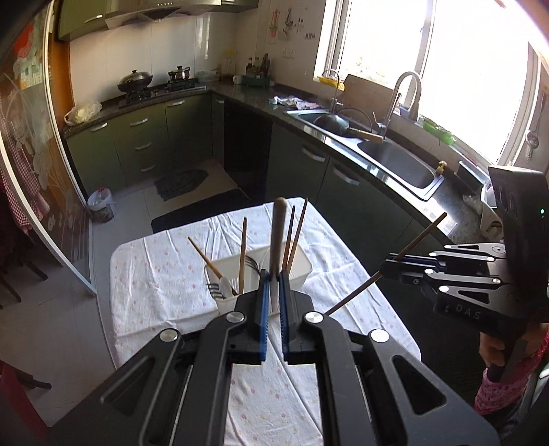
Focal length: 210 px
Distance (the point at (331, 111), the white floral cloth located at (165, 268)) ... 121.4 centimetres
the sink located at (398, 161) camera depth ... 91.9 centimetres
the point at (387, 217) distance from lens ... 67.2 centimetres
